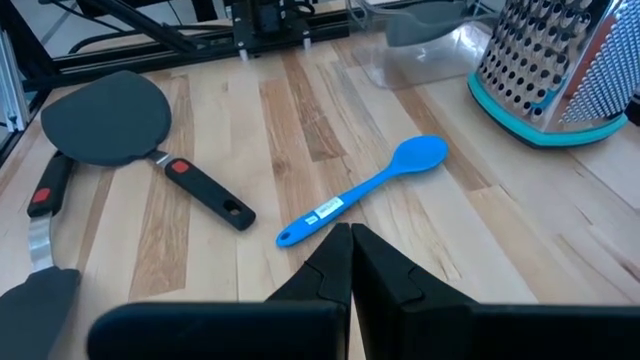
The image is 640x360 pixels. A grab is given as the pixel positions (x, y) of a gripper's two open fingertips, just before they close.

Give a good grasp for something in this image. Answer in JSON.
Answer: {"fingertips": [[358, 180], [378, 202]]}

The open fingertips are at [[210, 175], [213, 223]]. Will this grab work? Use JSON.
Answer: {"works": false, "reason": "slips"}

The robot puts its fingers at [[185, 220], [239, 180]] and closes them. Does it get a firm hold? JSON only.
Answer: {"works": true}

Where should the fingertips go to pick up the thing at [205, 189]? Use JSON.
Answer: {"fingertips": [[191, 211], [228, 183]]}

